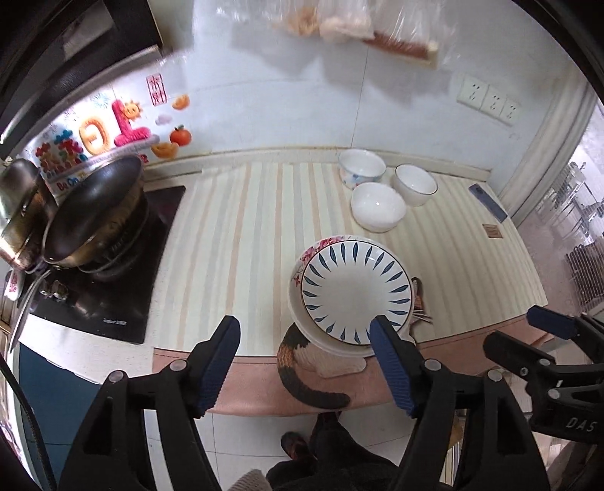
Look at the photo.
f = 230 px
Point to a black cooktop, then give the depth in metres.

(113,313), 0.331 metres

Give a pixel on a white ceramic plate, and its distance along the optical axis in metres.

(357,292), 0.369 metres

Depth estimate for the spot at (449,377), please. Tell me briefly.

The spot at (449,377) is at a depth of 0.063 metres.

